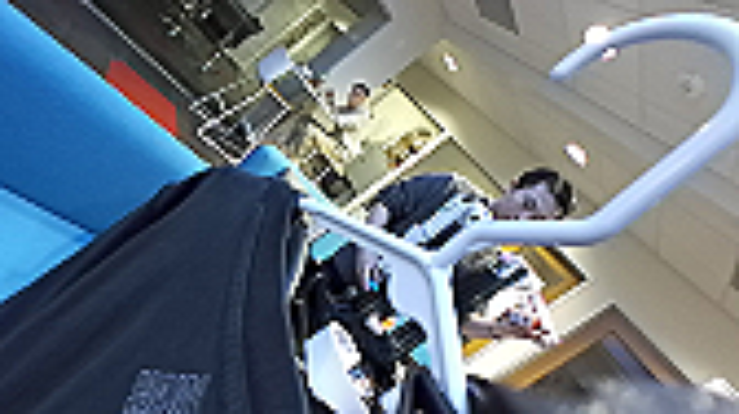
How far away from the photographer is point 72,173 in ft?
2.829

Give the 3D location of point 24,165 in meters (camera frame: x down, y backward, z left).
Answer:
(-0.110, -0.816, 0.709)

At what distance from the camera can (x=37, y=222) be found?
3.007ft

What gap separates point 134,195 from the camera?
37.05 inches

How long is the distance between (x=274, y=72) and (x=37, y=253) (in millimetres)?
2568

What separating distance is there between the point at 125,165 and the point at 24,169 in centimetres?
18.4

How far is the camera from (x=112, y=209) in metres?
0.940

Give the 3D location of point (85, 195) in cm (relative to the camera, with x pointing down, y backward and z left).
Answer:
(-5.0, -89.9, 63.8)

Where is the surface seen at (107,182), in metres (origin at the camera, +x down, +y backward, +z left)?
(-0.081, -0.900, 0.588)

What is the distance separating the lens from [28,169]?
0.823 metres

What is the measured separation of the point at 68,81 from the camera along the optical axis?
2.608ft

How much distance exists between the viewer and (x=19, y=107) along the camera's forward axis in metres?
0.757

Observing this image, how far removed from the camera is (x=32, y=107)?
76.6cm

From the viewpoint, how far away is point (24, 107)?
0.760 meters
